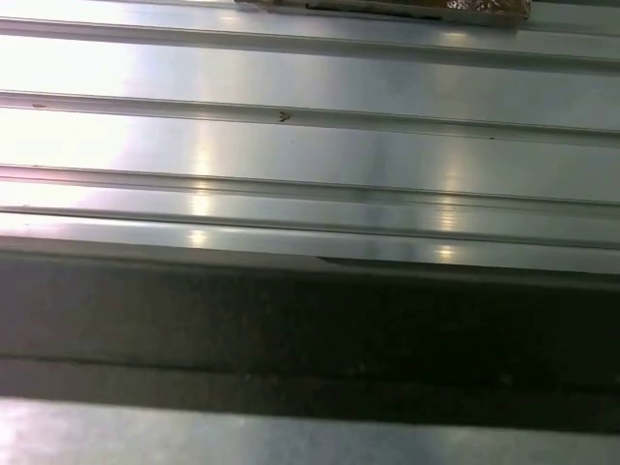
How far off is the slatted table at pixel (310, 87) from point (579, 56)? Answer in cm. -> roughly 14.9 centimetres
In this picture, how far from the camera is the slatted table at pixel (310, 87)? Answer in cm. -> roughly 20.9 centimetres
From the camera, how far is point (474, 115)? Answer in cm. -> roughly 20.8 centimetres
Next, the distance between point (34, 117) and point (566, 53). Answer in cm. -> roughly 29.4 centimetres
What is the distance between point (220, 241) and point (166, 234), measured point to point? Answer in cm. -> roughly 3.0 centimetres
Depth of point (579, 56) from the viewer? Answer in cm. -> roughly 20.9 centimetres
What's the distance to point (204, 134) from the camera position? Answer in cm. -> roughly 21.0 centimetres
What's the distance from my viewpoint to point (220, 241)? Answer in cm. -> roughly 21.4 centimetres
